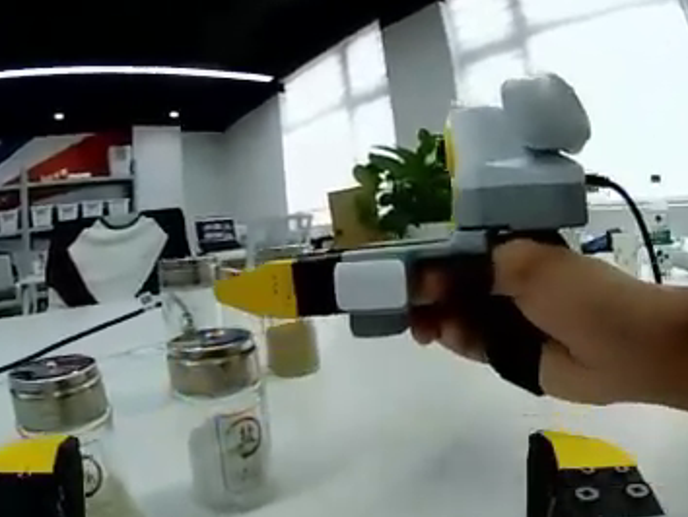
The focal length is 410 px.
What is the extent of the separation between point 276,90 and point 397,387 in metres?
4.711

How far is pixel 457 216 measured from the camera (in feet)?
0.605

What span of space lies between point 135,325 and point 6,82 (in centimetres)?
463.4

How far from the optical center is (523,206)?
0.163 metres

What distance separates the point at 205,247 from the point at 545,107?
10.910 feet

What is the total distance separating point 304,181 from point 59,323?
3695 mm

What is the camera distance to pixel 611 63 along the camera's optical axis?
5.909 ft

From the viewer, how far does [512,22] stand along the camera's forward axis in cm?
224.6

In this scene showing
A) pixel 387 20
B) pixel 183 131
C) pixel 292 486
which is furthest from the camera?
pixel 183 131

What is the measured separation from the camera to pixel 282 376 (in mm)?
375

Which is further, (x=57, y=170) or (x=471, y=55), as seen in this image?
(x=57, y=170)

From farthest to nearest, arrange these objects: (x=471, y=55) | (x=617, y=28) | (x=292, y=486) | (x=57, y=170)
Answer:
(x=57, y=170) → (x=471, y=55) → (x=617, y=28) → (x=292, y=486)

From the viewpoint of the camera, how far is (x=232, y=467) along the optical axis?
170 millimetres

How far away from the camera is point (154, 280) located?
1.087m

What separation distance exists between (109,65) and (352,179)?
8.341 feet

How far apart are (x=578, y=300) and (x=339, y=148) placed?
3778 millimetres

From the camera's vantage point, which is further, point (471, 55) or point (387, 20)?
point (387, 20)

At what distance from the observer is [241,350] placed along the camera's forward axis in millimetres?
179

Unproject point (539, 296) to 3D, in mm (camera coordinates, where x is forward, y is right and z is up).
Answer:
(156, 82, -15)

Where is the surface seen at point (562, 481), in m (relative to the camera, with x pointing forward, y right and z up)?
(0.074, 0.052, -0.051)

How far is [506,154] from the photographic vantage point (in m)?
0.165

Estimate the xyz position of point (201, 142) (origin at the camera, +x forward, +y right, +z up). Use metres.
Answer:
(5.341, -1.993, 1.643)

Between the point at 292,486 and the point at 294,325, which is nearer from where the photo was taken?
the point at 292,486
